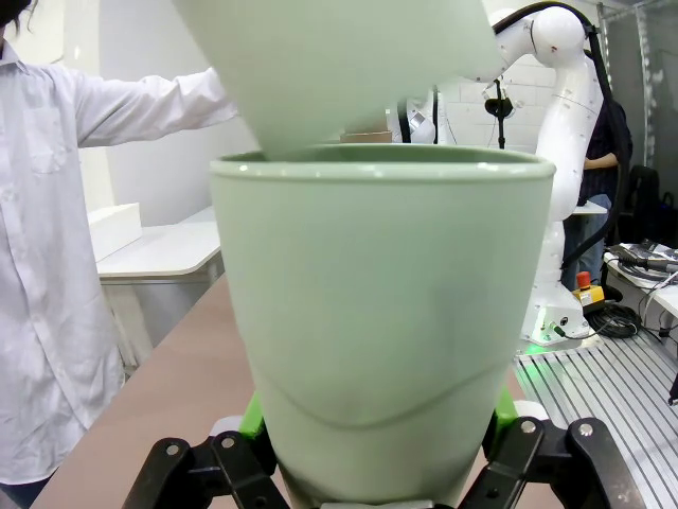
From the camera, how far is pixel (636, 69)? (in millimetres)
2650mm.
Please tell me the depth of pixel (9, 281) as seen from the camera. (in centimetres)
38.9cm.
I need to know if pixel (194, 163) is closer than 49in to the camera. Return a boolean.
False
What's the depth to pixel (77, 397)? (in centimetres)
51.0cm.
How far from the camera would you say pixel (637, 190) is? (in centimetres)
217.4cm.
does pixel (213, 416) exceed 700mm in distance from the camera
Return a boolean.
False
